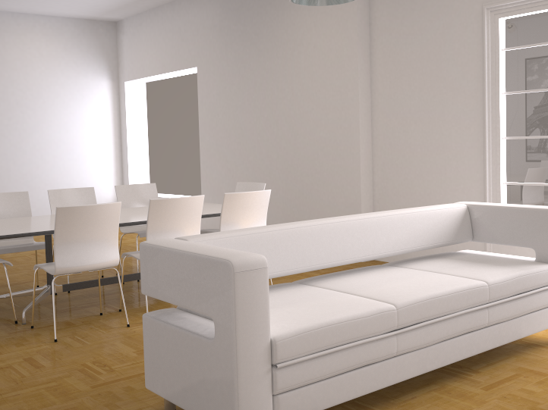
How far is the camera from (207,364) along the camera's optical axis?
2.84 m

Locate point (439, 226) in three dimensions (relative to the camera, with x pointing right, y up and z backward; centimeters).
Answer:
(108, -14, -442)

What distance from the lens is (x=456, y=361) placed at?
358 centimetres

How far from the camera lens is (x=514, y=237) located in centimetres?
439

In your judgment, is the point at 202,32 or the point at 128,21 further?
the point at 128,21

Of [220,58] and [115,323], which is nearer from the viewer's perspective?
[115,323]

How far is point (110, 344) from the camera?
4520 mm

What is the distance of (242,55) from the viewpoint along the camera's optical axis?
28.7ft

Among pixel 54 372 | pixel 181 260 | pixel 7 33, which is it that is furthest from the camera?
pixel 7 33

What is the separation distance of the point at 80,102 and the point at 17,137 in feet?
3.99

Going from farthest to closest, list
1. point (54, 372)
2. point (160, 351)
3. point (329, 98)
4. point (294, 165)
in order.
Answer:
point (294, 165) > point (329, 98) > point (54, 372) > point (160, 351)

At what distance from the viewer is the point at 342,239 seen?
12.7 feet

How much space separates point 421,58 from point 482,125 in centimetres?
98

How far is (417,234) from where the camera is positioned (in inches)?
168

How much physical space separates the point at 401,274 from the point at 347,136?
11.9 ft

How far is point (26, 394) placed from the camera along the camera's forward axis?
3.64 meters

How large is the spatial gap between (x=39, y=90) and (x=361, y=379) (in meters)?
9.10

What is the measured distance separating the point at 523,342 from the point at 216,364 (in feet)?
7.76

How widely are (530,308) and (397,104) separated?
3.44m

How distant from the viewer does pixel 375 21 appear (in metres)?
7.13

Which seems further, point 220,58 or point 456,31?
point 220,58

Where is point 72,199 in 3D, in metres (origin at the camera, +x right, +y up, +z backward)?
(-2.00, 0.05, -6.68)

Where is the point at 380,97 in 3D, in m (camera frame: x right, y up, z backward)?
(1.14, 1.15, -7.16)
